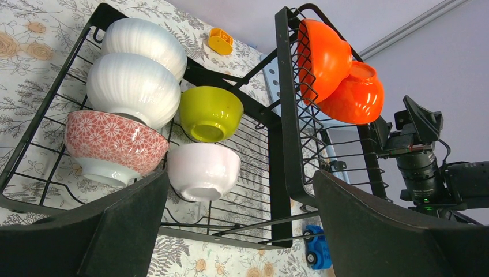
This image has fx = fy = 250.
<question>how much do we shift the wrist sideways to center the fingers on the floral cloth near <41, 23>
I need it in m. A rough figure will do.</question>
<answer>Left: 0.29 meters</answer>
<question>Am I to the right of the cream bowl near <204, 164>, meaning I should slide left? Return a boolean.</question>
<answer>True</answer>
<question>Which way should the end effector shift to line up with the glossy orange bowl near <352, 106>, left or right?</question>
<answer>Right</answer>
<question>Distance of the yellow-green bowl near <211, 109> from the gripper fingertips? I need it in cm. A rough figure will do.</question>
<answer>Approximately 24 centimeters</answer>
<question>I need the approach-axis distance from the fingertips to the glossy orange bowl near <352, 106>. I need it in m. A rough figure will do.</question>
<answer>Approximately 0.19 meters</answer>
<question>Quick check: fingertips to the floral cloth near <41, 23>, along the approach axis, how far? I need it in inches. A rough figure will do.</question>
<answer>Approximately 11 inches</answer>
